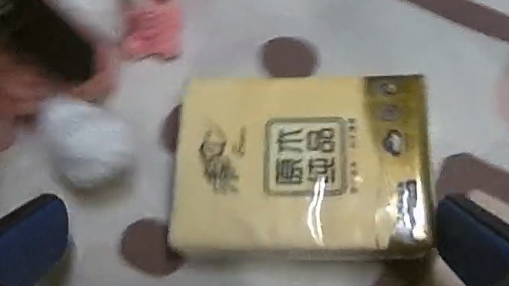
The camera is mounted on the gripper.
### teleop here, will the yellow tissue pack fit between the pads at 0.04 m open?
No.

